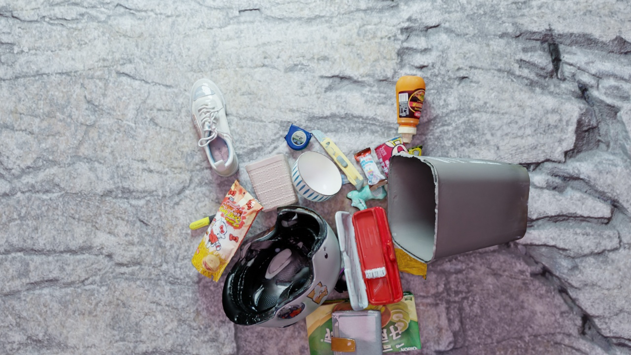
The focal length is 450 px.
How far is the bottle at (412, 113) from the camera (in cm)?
102.0
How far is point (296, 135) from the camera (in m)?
1.040
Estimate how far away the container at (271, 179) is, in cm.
101.7
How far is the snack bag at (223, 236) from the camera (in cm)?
100.5
